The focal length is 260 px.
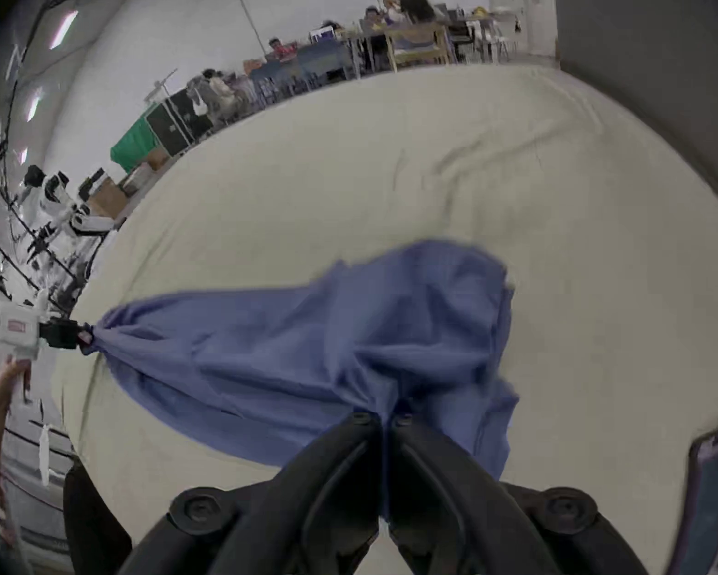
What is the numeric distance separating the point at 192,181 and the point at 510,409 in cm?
94.5

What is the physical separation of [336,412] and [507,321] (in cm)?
13.8

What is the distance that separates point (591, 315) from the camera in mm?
151

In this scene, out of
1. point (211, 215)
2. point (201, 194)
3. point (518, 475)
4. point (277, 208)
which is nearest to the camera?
point (518, 475)

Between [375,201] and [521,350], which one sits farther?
[375,201]

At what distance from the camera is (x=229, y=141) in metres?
0.859

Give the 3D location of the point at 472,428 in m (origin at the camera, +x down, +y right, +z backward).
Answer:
(0.074, 0.059, -0.116)

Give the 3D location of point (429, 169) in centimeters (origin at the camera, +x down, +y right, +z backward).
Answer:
(-15.7, 9.1, -31.8)

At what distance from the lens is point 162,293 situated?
0.366 m

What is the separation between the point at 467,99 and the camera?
0.459 m

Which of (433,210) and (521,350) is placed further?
(433,210)

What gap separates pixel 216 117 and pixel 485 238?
423.0 centimetres

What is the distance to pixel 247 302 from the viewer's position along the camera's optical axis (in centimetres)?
26.0

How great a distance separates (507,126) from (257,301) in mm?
466

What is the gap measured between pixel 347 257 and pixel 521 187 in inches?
8.61

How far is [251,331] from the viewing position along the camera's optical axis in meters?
0.226

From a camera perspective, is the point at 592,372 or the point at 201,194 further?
the point at 201,194

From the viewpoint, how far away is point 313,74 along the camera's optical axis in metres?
2.351

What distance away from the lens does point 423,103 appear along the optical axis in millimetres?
489

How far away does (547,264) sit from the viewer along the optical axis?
0.190m

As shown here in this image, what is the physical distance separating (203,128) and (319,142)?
5.631 meters

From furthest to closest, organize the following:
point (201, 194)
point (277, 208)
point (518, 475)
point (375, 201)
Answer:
point (201, 194) → point (277, 208) → point (375, 201) → point (518, 475)

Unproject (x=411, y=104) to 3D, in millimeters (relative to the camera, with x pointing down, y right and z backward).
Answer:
(-425, 111, -504)
